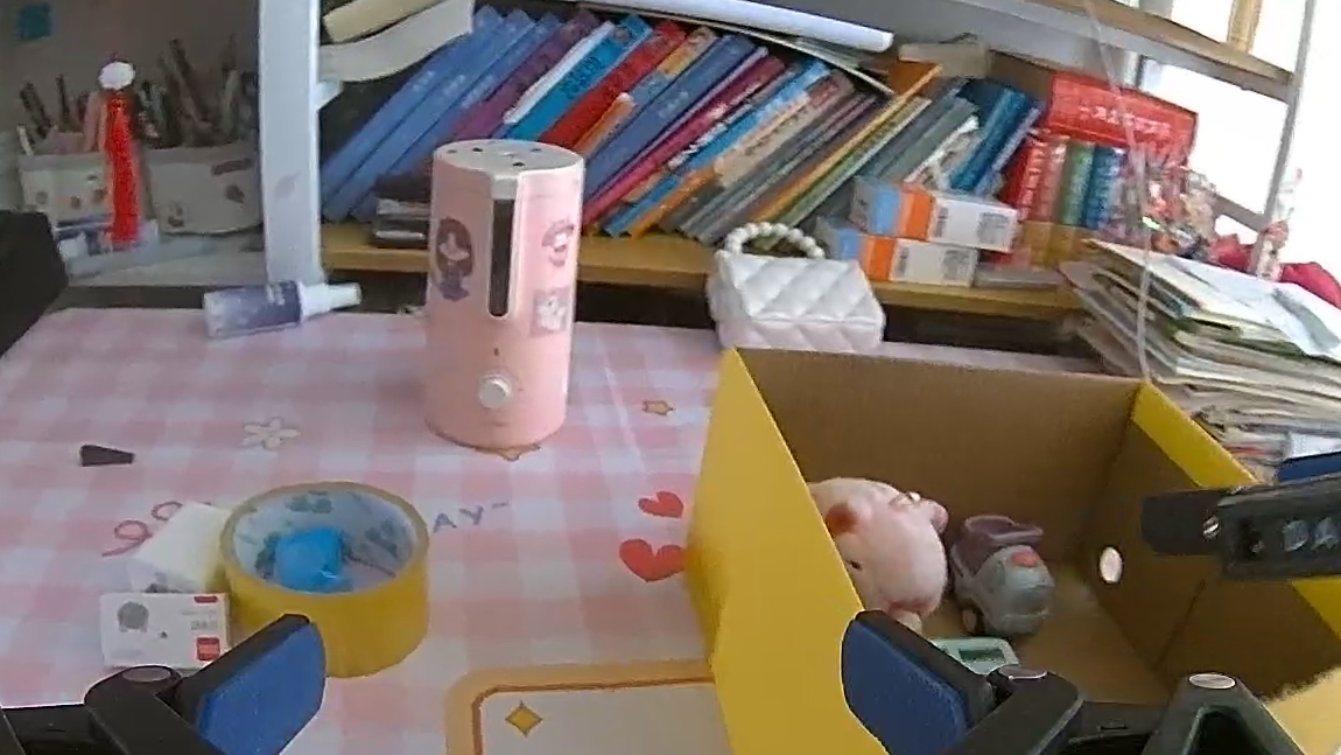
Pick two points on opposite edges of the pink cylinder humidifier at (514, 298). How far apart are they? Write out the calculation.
Actual span ≈ 8.2 cm
Endpoints: (426, 293), (575, 302)
Span in the image = √((575 - 426)² + (302 - 293)²) = 149 px
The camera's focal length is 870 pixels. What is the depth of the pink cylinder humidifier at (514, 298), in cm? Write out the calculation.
Depth = focal length × actual span / span in the image = 870 × 8.2 / 149 = 47.9 cm
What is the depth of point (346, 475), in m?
0.463
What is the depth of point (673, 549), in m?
0.436
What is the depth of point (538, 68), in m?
0.669
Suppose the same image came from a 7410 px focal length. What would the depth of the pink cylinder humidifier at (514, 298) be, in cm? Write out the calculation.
Depth = focal length × actual span / span in the image = 7410 × 8.2 / 149 = 407.8 cm
